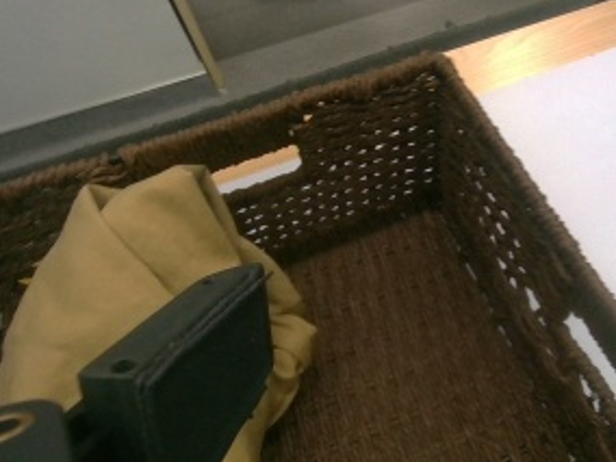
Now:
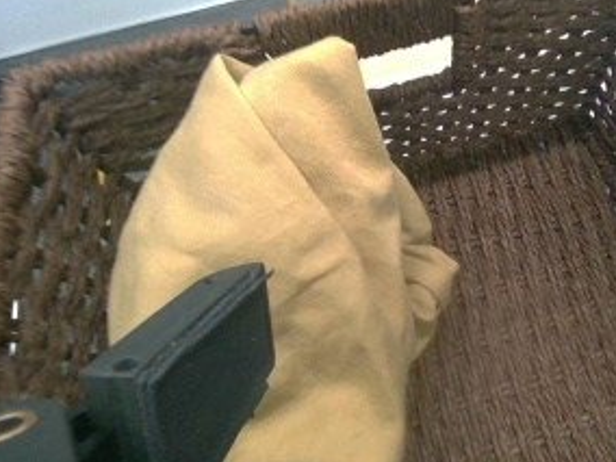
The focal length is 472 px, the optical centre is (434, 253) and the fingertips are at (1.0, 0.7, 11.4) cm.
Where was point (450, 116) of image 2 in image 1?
[313, 202]
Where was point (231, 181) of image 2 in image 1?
[93, 287]
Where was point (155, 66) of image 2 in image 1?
[36, 195]
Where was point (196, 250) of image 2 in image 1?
[64, 345]
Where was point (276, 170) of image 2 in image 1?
[132, 274]
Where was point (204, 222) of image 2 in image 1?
[71, 322]
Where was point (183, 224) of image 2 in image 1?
[53, 325]
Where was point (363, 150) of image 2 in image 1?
[209, 250]
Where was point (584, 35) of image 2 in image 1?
[411, 131]
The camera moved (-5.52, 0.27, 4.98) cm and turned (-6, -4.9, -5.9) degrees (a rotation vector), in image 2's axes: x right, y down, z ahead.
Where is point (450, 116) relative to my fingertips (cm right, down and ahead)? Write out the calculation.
In image 1: (313, 202)
Lens distortion: small
Corrected for the turn = (313, 202) rotated by (6, 4.9, 5.9) degrees = (362, 142)
Disparity in x = 362 - 450 = -88 px
Pixels from centre = 362 - 434 = -72 px
Depth = (focal length * move right - pixels from centre * move ahead) / disparity = (472 * (-5.52) - (-72) * 4.98) / (-88) = (-2605.44 - (-358.56)) / (-88) = -2246.88 / (-88) = 25.5 cm
Right of the camera = (x - centre x) * depth / focal length = (450 - 434) * 25.5 / 472 = 0.9 cm
Down from the camera = (y - centre y) * depth / focal length = (116 - 253) * 25.5 / 472 = -7.4 cm
From the fingertips = (right, down, depth) - fingertips = (0.9, -7.4, 25.5) - (1.0, 0.7, 11.4) = (-0.1, -8.1, 14.1) cm
Between the fingers? no
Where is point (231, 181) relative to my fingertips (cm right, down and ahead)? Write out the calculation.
In image 1: (93, 287)
Lens distortion: small
Corrected for the turn = (93, 287) rotated by (6, 4.9, 5.9) degrees = (151, 206)
Disparity in x = 151 - 231 = -80 px
Pixels from centre = 151 - 434 = -283 px
Depth = (focal length * move right - pixels from centre * move ahead) / disparity = (472 * (-5.52) - (-283) * 4.98) / (-80) = (-2605.44 - (-1409.34)) / (-80) = -1196.1 / (-80) = 15.0 cm
Right of the camera = (x - centre x) * depth / focal length = (231 - 434) * 15.0 / 472 = -6.5 cm
Down from the camera = (y - centre y) * depth / focal length = (181 - 253) * 15.0 / 472 = -2.3 cm
From the fingertips = (right, down, depth) - fingertips = (-6.5, -2.3, 15.0) - (1.0, 0.7, 11.4) = (-7.5, -3.0, 3.6) cm
Between the fingers? no
